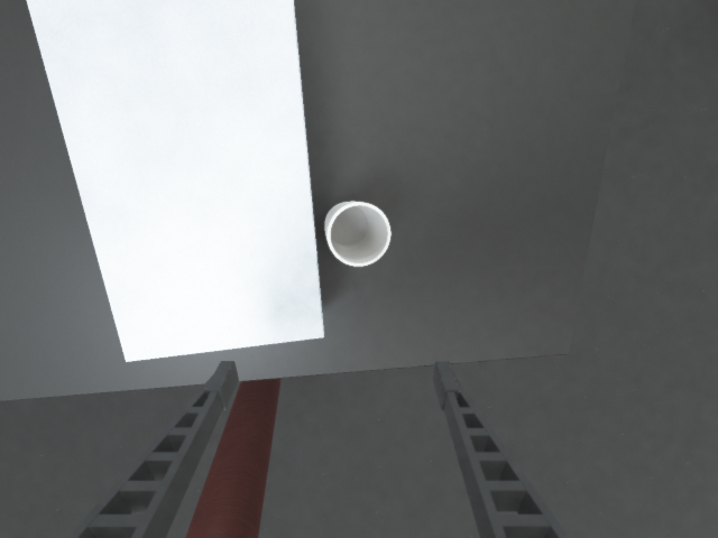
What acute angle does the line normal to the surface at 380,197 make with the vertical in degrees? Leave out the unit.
0
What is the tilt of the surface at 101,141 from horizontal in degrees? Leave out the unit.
0
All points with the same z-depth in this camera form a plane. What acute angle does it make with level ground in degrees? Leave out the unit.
17
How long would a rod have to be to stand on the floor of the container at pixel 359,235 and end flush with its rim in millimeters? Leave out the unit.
56
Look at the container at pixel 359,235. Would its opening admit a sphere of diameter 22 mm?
yes
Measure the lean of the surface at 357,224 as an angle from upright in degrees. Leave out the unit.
90
